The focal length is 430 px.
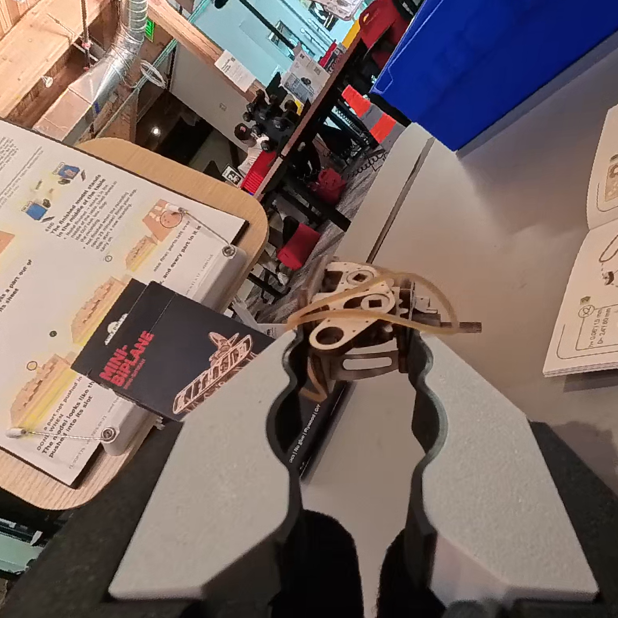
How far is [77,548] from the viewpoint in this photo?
2.65 inches

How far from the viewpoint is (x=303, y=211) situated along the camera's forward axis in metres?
4.968

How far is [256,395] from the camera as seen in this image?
4.01 inches

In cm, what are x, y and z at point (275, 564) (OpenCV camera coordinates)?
(-0.5, 4.2, 6.5)

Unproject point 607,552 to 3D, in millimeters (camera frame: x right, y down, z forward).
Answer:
(47, 38, 57)

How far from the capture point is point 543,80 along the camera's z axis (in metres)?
0.365

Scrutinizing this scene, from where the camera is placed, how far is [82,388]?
0.397m

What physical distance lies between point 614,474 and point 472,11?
34.7 cm

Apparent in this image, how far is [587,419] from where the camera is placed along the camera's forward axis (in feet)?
0.478

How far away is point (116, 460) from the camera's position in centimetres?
36.7

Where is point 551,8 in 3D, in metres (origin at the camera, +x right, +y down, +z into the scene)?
(0.171, -0.204, 0.322)

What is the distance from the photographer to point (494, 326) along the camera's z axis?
23.0 cm

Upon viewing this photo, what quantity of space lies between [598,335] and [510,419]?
0.100 meters

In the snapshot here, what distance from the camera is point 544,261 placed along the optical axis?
22.7cm

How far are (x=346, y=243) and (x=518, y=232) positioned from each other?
0.396 m
